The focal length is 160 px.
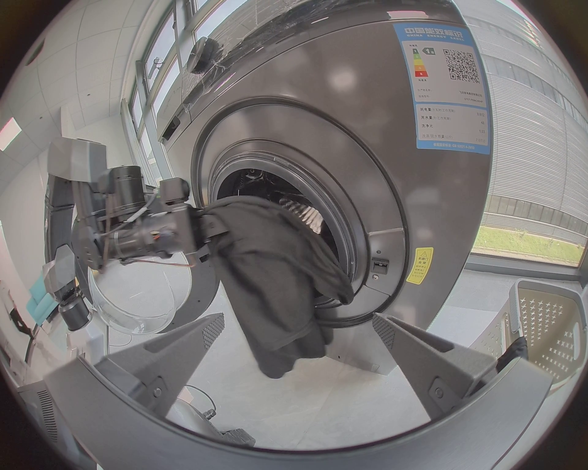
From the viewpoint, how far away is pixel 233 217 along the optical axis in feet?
0.64

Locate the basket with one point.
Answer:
(546,318)

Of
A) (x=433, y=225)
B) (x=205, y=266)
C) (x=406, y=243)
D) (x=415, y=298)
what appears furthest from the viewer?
(x=205, y=266)

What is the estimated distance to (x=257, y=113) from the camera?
0.16 m

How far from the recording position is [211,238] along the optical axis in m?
0.20

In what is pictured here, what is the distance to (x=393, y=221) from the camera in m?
0.15

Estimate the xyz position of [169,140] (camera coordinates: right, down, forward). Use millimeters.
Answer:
(-304, -228, 287)

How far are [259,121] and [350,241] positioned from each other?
7.31 inches

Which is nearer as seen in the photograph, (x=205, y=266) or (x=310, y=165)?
(x=310, y=165)

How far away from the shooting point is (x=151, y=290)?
314 mm

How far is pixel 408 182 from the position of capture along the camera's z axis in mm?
118

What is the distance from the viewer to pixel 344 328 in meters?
0.30

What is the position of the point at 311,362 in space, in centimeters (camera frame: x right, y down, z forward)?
(5.8, 44.4, 45.9)

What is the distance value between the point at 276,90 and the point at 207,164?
20.3 centimetres

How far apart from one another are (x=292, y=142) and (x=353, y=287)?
21.8 centimetres

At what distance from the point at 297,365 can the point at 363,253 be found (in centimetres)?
51.6

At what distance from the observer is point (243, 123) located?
0.18 meters

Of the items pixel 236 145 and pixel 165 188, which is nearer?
pixel 165 188
